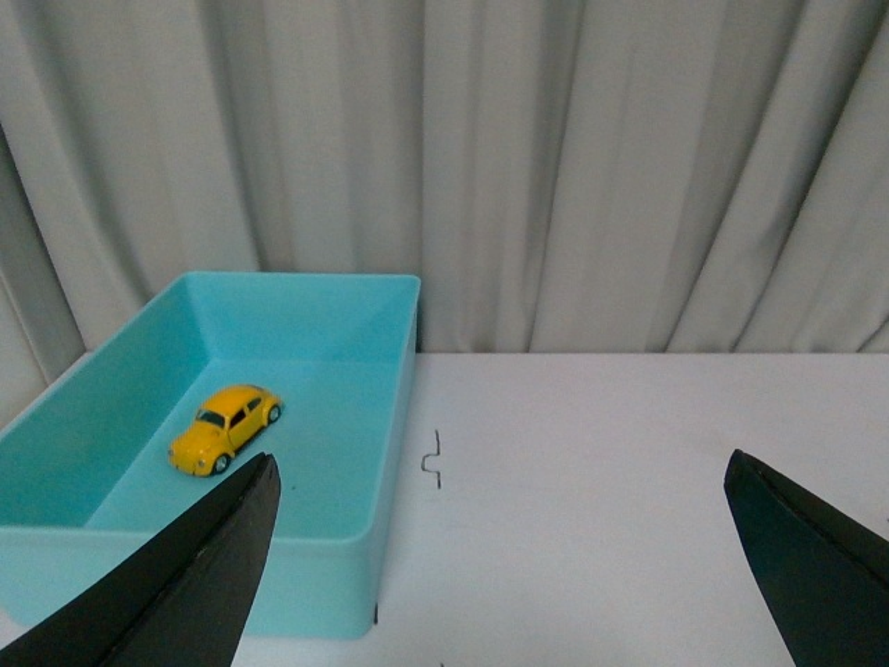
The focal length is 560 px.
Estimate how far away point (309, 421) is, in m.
0.511
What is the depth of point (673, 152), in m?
0.472
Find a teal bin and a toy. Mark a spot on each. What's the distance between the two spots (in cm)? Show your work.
Teal bin: at (90, 487), depth ≈ 40.8 cm
Toy: at (239, 410), depth ≈ 45.1 cm
Offset across the image ≈ 10.8 cm
Depth offset = 45.1 - 40.8 = 4.3 cm
Distance = sqrt(offset across the image^2 + depth offset^2) = sqrt(10.8^2 + 4.3^2) = 11.6 cm
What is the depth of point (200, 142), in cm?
44.8
